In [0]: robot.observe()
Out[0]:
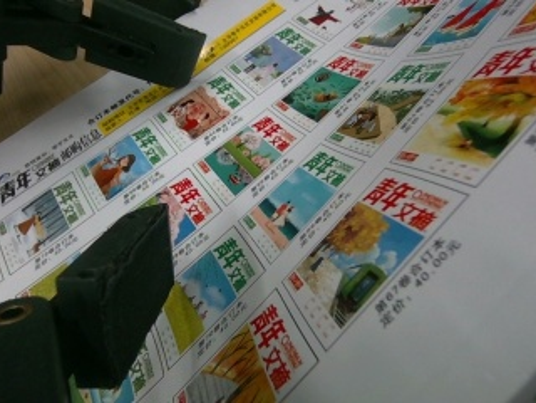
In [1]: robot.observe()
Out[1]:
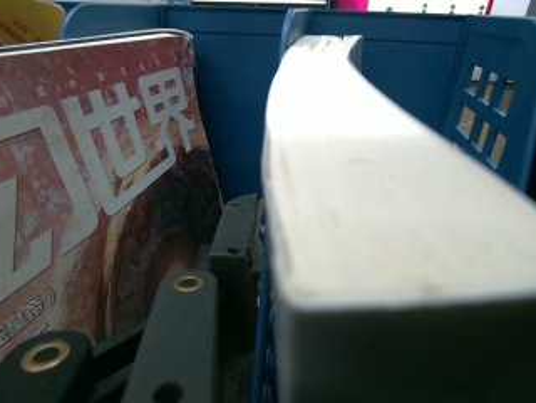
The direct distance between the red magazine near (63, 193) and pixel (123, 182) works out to 1.1 in.
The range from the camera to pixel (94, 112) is 4.7 in.
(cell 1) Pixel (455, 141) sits 7.3 in from the camera.
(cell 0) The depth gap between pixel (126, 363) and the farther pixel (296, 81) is 2.9 in.
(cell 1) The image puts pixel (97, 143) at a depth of 4.7 in.
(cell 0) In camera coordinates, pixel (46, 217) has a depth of 5.4 in.
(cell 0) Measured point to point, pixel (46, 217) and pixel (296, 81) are 4.2 in apart.
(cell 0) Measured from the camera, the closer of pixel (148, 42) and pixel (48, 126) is pixel (148, 42).
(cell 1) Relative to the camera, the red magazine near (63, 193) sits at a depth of 4.2 in.
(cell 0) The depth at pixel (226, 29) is 6.3 in.
